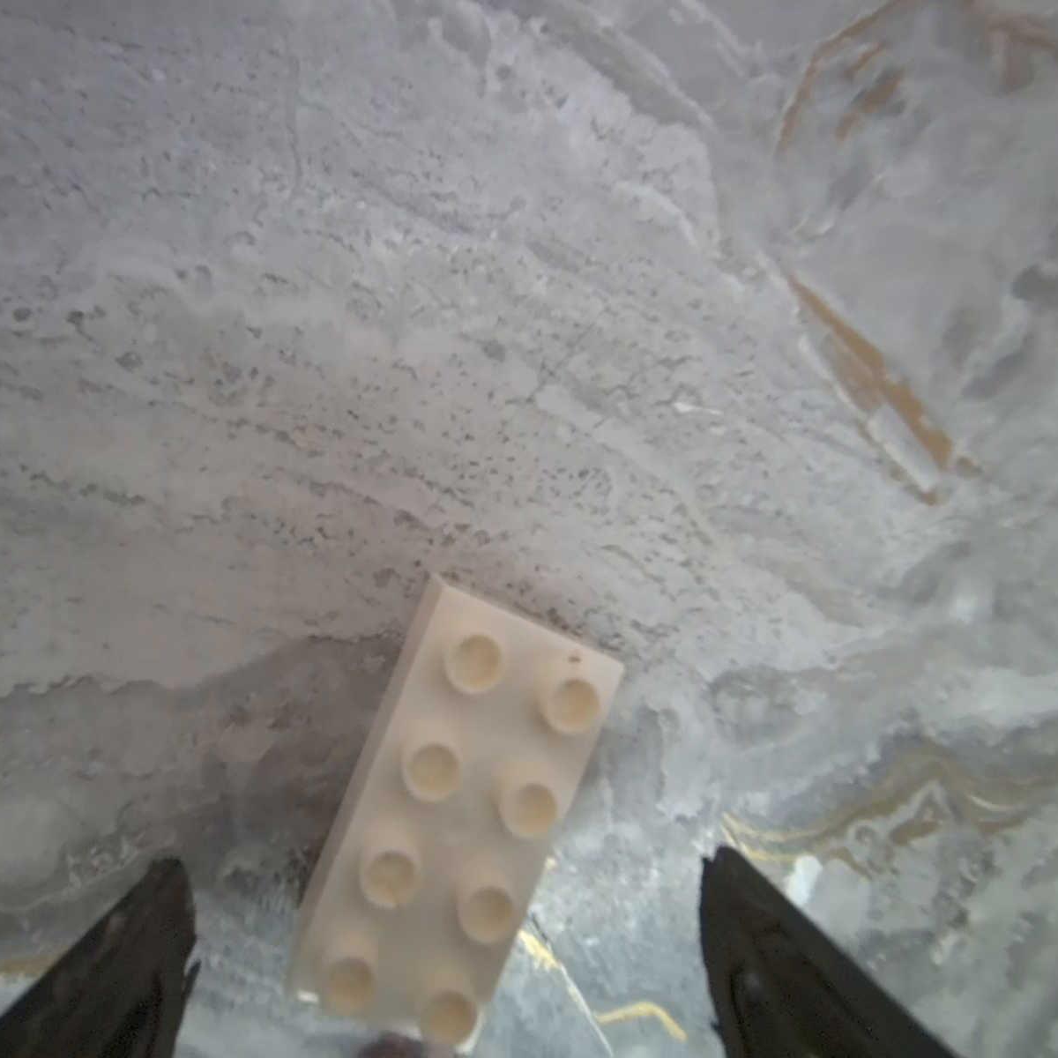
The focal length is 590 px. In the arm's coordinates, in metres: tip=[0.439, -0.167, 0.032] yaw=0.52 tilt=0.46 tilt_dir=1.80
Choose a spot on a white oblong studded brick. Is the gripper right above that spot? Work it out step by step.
White oblong studded brick: pixel (455, 816)
Going straight down, the gripper lands at: (448, 876)
Offset right in the image ≈ 0.000 m
Offset up in the image ≈ 0.010 m
Image right, in the arm's axes = (cos(yaw), sin(yaw)) = (cos(0.52), sin(0.52)) = (0.868, 0.497)
Image up, in the arm's axes = (-sin(yaw), cos(yaw)) = (-0.497, 0.868)
Move = offset right · image right + offset up · image up = 0.000 · (0.868, 0.497) + 0.010 · (-0.497, 0.868) = (-0.005, 0.009) m
Target = tip + move = (0.439, -0.167) + (-0.005, 0.009) = (0.434, -0.158) m
Distance to move = √((-0.005)² + 0.009²) = 0.010 m
Lined up (within 0.02 m)? 0.010 < 0.02, so yes
